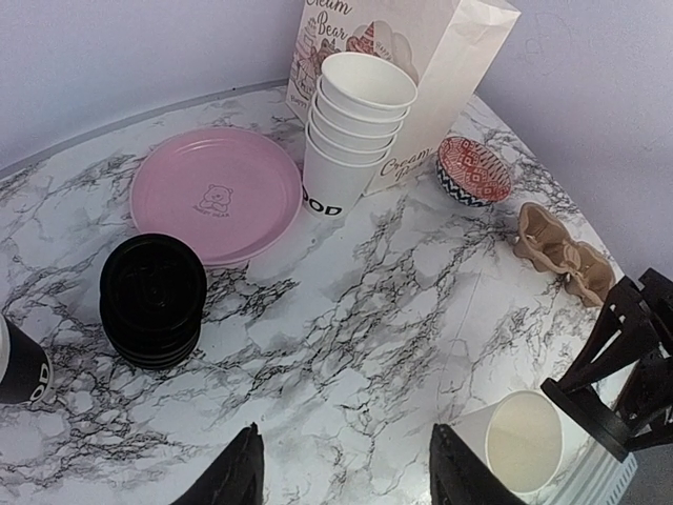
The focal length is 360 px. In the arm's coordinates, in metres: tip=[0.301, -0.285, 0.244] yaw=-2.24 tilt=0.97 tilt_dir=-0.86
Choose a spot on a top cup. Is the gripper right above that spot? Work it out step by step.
Top cup: pixel (363, 83)
Spot straight below the gripper: (279, 441)
Error right in the image ~ 0.042 m
Error up in the image ~ 0.303 m
Image right, in the arm's axes = (cos(yaw), sin(yaw)) = (cos(-2.24), sin(-2.24)) = (-0.620, -0.784)
Image up, in the arm's axes = (-sin(yaw), cos(yaw)) = (0.784, -0.620)
Move = error right * image right + error up * image up = 0.042 * (-0.620, -0.784) + 0.303 * (0.784, -0.620) = (0.212, -0.221) m
New position = tip + move = (0.301, -0.285) + (0.212, -0.221) = (0.513, -0.506) m
Distance to move = sqrt(0.212**2 + (-0.221)**2) = 0.306 m
Lined up (within 0.02 m)? 0.306 >= 0.02, so no
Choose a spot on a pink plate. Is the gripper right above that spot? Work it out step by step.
Pink plate: pixel (218, 189)
Spot straight below the gripper: (279, 441)
Error right in the image ~ -0.091 m
Error up in the image ~ 0.268 m
Image right, in the arm's axes = (cos(yaw), sin(yaw)) = (cos(-2.24), sin(-2.24)) = (-0.620, -0.784)
Image up, in the arm's axes = (-sin(yaw), cos(yaw)) = (0.784, -0.620)
Move = error right * image right + error up * image up = -0.091 * (-0.620, -0.784) + 0.268 * (0.784, -0.620) = (0.267, -0.095) m
New position = tip + move = (0.301, -0.285) + (0.267, -0.095) = (0.568, -0.380) m
Distance to move = sqrt(0.267**2 + (-0.095)**2) = 0.283 m
Lined up (within 0.02 m)? 0.283 >= 0.02, so no
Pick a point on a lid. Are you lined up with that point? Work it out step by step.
Lid: pixel (153, 278)
Spot straight below the gripper: (279, 441)
Error right in the image ~ -0.119 m
Error up in the image ~ 0.118 m
Image right, in the arm's axes = (cos(yaw), sin(yaw)) = (cos(-2.24), sin(-2.24)) = (-0.620, -0.784)
Image up, in the arm's axes = (-sin(yaw), cos(yaw)) = (0.784, -0.620)
Move = error right * image right + error up * image up = -0.119 * (-0.620, -0.784) + 0.118 * (0.784, -0.620) = (0.166, 0.020) m
New position = tip + move = (0.301, -0.285) + (0.166, 0.020) = (0.467, -0.265) m
Distance to move = sqrt(0.166**2 + 0.020**2) = 0.167 m
Lined up (within 0.02 m)? 0.167 >= 0.02, so no
